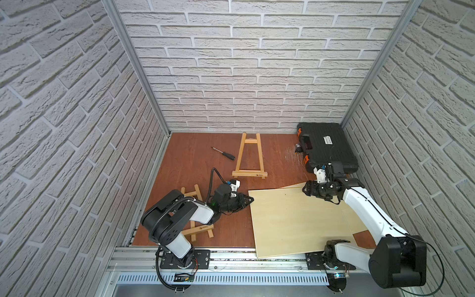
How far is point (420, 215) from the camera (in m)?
0.686
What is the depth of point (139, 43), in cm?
83.3
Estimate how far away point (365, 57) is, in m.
0.884
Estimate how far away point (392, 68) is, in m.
0.822
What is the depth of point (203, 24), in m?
0.770
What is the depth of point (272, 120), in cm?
120.2
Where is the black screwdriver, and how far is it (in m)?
(230, 156), 1.090 m
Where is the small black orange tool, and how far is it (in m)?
(298, 149), 1.131 m
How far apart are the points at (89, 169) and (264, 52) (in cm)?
87.2
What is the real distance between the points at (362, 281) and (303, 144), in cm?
70.1
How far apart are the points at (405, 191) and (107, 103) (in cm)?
126.9
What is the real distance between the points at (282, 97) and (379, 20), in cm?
51.8
